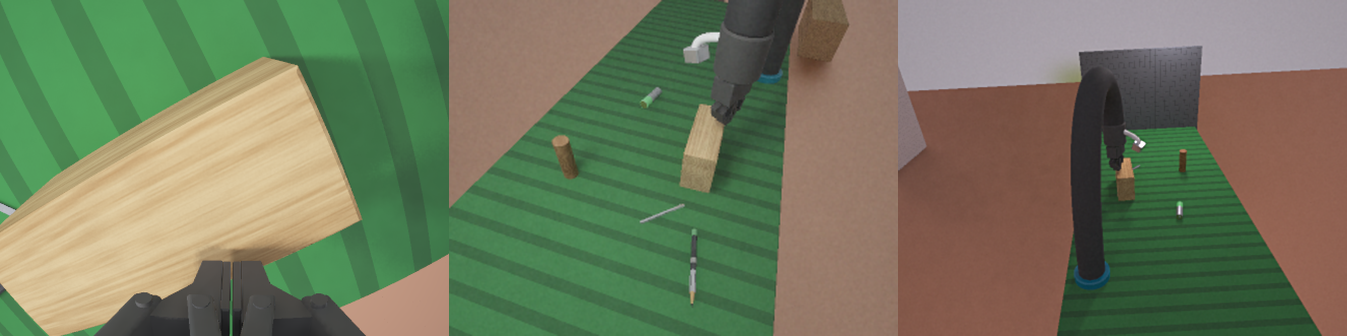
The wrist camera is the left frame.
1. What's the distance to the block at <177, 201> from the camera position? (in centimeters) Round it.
10
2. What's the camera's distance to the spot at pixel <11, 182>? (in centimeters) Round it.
20
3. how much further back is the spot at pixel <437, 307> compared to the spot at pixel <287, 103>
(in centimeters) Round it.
105
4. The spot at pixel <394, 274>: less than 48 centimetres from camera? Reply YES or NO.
YES.
